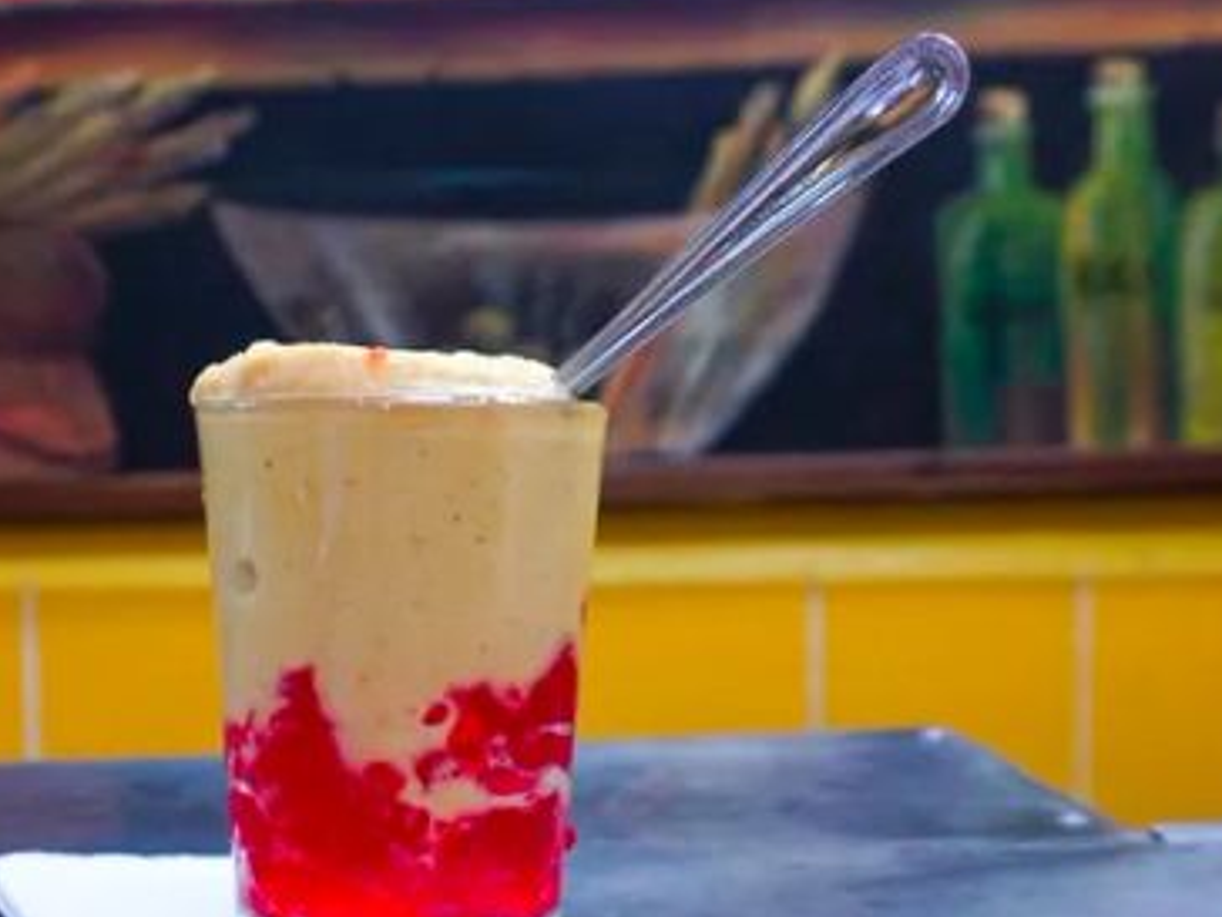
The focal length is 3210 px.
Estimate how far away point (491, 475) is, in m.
0.612
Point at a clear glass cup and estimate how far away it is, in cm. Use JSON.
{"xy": [401, 686], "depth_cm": 61.4}
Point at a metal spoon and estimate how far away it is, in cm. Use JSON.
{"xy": [790, 193], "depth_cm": 62.6}
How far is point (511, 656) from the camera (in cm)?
61.9
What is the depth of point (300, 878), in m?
0.622
